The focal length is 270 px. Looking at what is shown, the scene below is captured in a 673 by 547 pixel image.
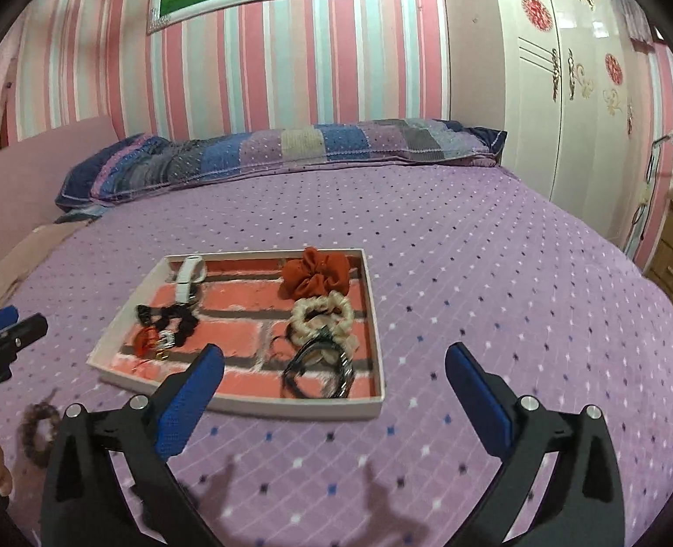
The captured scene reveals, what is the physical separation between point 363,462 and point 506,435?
16.4 cm

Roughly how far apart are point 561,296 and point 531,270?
77mm

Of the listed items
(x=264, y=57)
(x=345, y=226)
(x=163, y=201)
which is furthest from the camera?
(x=264, y=57)

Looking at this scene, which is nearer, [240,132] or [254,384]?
[254,384]

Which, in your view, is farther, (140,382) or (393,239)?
(393,239)

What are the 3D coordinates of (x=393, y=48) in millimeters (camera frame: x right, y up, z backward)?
(350, 1331, -1163)

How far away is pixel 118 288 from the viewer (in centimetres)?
38.3

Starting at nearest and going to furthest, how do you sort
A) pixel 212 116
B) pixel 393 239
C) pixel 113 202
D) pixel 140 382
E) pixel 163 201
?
pixel 140 382
pixel 393 239
pixel 163 201
pixel 113 202
pixel 212 116

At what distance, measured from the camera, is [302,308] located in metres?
0.29

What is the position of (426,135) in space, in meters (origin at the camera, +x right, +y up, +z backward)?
(0.397, 0.603, -1.031)

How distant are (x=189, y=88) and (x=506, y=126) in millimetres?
1773

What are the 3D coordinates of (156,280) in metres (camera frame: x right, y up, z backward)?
(-0.290, -0.011, -0.365)

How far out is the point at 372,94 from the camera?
1.34m

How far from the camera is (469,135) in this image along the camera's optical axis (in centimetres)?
106.0

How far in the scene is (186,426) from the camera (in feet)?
0.23

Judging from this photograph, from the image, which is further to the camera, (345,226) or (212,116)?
(212,116)

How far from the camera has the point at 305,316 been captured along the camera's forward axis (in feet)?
0.97

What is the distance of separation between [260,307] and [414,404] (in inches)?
8.79

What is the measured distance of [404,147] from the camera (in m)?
0.97

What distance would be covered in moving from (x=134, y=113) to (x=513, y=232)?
7.010 feet

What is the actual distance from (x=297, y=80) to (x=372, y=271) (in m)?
1.44

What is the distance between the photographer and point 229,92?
4.135ft

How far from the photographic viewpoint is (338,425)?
8.33 inches
